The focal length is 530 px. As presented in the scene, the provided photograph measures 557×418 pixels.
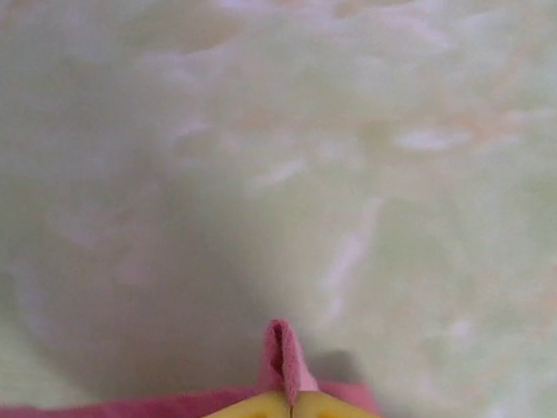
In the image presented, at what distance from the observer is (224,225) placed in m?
0.145

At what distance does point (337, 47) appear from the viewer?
0.153 meters

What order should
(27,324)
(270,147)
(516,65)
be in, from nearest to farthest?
(27,324) → (270,147) → (516,65)

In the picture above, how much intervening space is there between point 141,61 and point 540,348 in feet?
0.596

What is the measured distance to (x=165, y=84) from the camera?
0.134 meters

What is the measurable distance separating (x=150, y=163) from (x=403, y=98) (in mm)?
81

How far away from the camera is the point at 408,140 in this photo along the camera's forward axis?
0.167 metres

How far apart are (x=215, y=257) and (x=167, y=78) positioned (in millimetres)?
49

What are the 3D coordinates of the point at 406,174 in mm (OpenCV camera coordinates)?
(41, -11, 168)

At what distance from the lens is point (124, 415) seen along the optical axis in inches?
5.40

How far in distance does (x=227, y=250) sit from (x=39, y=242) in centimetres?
4.8

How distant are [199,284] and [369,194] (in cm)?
5.9

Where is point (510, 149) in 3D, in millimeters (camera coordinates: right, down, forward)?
(83, -21, 186)

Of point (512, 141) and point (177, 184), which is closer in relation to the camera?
point (177, 184)

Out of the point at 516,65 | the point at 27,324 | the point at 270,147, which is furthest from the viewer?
the point at 516,65

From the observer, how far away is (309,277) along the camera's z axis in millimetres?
158

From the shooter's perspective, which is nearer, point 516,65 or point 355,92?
point 355,92

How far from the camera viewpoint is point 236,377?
0.151 m

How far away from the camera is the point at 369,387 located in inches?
6.78

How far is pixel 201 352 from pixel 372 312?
0.186 ft

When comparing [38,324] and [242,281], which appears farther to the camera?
[242,281]

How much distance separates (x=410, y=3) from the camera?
0.531 ft

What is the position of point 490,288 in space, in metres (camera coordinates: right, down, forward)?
(0.077, 0.029, 0.190)
